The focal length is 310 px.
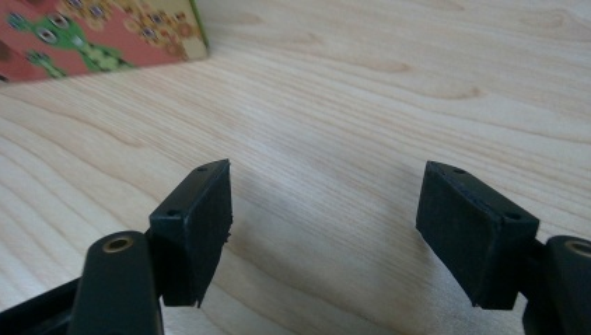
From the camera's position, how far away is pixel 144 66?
155 millimetres

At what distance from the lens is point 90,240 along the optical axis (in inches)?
4.39

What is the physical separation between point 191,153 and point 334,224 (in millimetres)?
66

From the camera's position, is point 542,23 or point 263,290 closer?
point 263,290

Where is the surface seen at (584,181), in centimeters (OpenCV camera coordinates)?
(11.0, 0.5, 11.5)

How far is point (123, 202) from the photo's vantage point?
0.389 feet

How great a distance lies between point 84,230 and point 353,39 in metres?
0.149

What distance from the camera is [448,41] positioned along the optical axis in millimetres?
155

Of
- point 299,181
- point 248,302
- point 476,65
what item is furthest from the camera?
point 476,65

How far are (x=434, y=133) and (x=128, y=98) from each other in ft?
0.464

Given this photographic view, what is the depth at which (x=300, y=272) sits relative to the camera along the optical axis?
10.3 cm

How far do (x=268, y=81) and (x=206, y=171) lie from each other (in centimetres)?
7.6

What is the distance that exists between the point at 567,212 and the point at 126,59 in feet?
0.654

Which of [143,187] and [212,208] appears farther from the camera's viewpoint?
[143,187]

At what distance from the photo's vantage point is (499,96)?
5.37 inches

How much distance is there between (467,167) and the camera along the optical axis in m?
0.120

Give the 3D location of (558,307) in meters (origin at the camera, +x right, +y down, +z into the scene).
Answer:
(0.043, 0.023, 0.050)

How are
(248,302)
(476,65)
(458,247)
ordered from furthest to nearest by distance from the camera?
(476,65), (248,302), (458,247)

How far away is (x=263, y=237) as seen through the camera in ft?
0.359

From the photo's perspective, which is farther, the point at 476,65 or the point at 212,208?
the point at 476,65

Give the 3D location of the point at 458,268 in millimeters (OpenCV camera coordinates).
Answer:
(39, 24, 72)

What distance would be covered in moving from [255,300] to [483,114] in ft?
0.396

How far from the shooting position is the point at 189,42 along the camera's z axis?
0.149m
